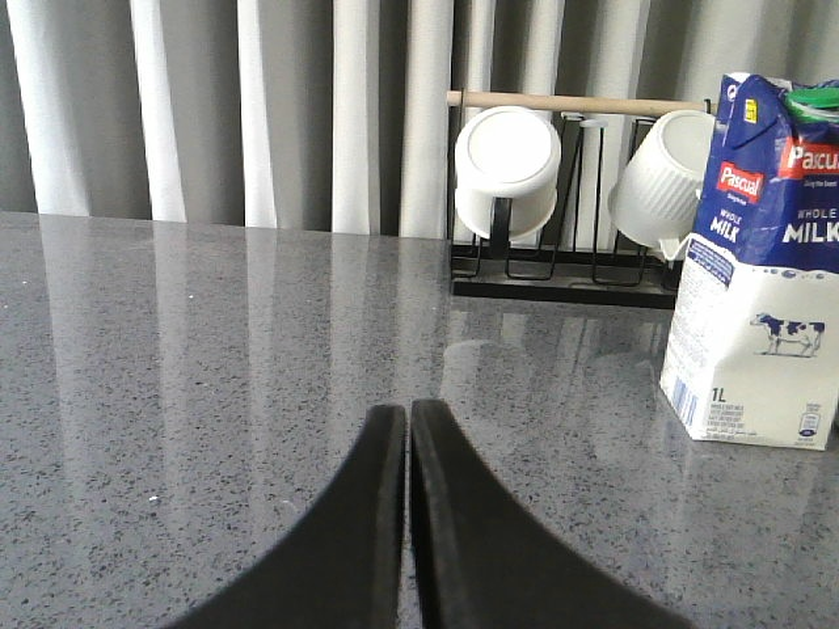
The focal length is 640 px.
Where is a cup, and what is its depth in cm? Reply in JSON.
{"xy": [653, 197], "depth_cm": 53.0}
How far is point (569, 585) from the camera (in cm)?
6.4
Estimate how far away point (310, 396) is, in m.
0.40
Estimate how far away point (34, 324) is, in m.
0.49
